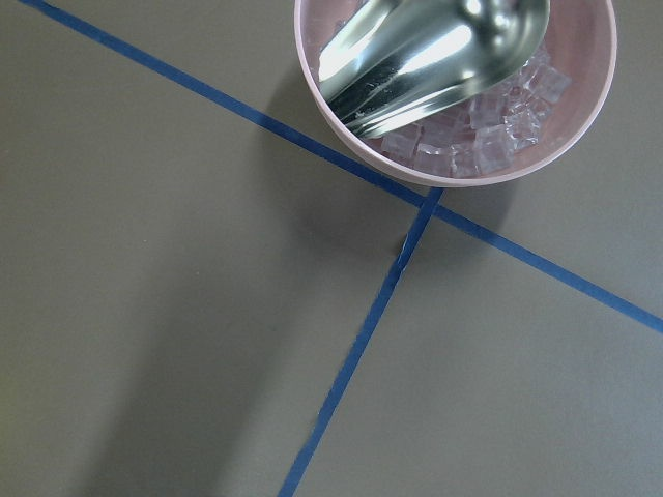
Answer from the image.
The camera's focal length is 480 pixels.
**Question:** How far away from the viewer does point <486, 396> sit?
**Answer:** Somewhere near 35.8 cm.

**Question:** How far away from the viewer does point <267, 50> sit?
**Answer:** Somewhere near 37.7 cm.

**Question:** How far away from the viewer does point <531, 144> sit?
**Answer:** Somewhere near 32.5 cm.

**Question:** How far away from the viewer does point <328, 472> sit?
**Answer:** Somewhere near 34.5 cm.

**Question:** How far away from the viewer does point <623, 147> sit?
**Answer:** Somewhere near 38.6 cm.

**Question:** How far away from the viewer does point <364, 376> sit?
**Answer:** Somewhere near 35.4 cm.

